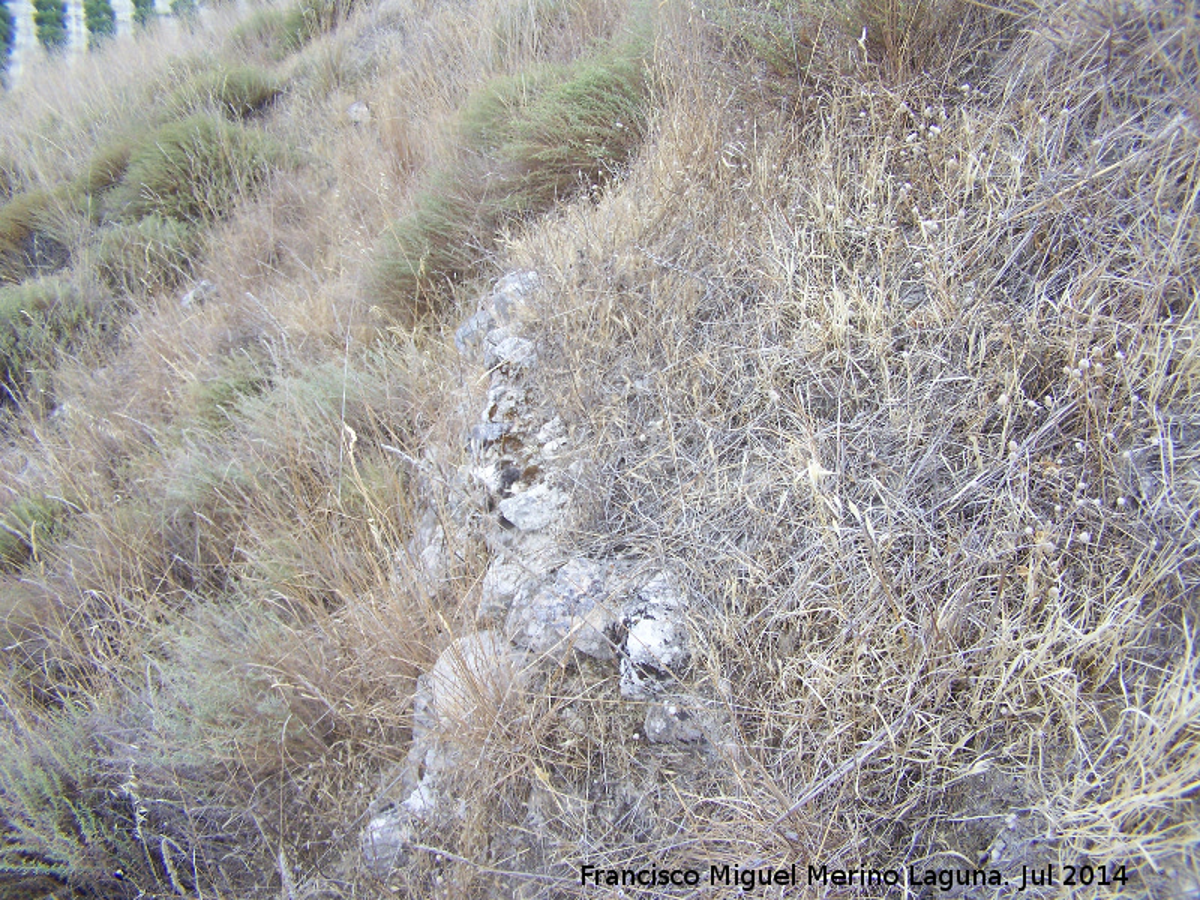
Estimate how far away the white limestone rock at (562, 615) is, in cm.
190.4
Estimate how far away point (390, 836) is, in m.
1.85
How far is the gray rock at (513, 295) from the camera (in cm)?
282.0
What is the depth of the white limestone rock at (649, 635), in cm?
173.8
